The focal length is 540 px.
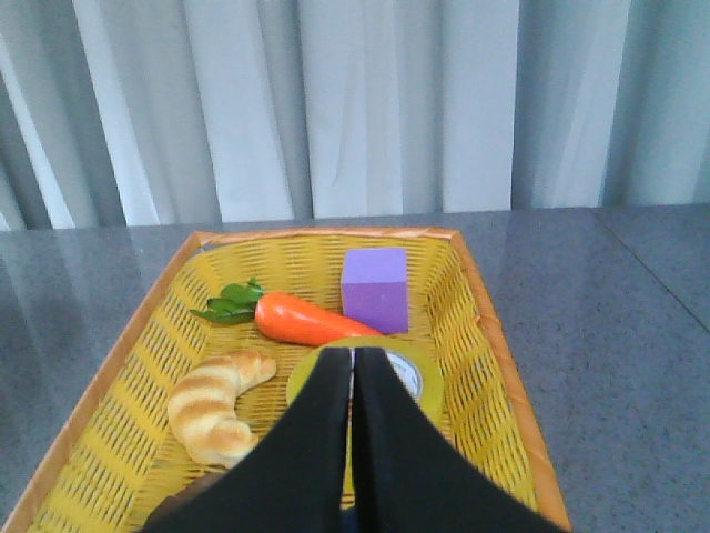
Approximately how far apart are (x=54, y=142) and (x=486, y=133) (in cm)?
55.8

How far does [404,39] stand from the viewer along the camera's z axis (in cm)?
64.8

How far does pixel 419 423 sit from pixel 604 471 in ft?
1.20

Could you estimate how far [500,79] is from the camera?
66.5 centimetres

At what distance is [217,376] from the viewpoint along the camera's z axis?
0.42 m

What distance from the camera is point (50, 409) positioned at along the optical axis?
1.485 feet

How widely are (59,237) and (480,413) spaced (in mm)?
594

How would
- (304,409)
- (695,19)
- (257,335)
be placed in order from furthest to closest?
1. (695,19)
2. (257,335)
3. (304,409)

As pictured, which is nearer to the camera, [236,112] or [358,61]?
[358,61]

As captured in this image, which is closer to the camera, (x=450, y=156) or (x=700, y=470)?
(x=700, y=470)

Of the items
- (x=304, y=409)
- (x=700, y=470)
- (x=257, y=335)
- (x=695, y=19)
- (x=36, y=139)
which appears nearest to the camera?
(x=304, y=409)

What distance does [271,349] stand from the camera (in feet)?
1.63

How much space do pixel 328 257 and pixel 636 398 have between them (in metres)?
0.30

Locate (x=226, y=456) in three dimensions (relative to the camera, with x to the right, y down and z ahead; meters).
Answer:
(-0.085, 0.139, 0.376)

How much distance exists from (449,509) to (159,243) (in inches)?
26.90

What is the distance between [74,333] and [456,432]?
378mm

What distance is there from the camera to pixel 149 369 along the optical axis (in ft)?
1.38

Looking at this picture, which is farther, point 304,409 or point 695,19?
point 695,19

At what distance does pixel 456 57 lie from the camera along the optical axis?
2.137 feet

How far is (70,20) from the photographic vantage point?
25.77 inches

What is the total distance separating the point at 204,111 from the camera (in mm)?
695

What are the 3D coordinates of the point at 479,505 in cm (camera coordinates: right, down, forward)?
(1.4, 2.8, 6.2)

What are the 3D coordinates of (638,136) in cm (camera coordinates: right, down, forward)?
(38.0, -15.5, 72.9)
